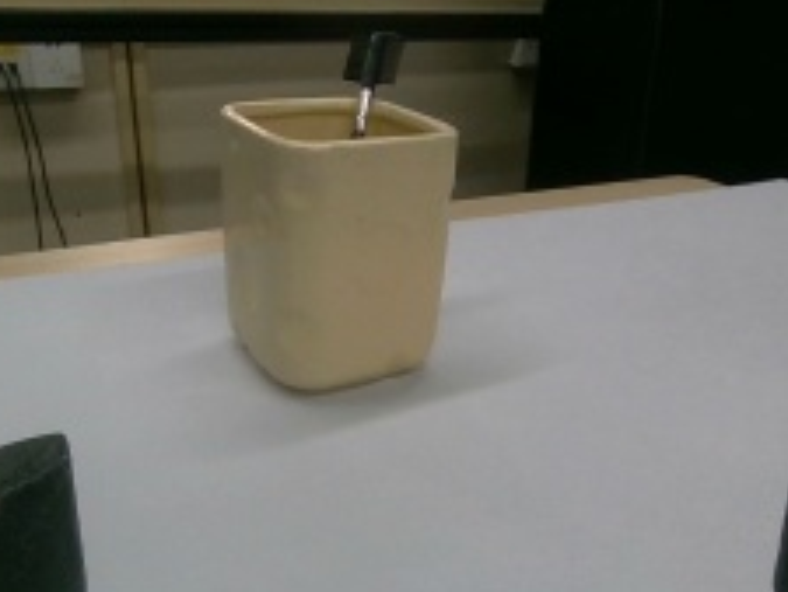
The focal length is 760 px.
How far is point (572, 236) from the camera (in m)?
0.533
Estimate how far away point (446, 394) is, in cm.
34.3
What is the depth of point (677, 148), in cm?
143.7
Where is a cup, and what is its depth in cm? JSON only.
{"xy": [334, 201], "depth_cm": 28.4}
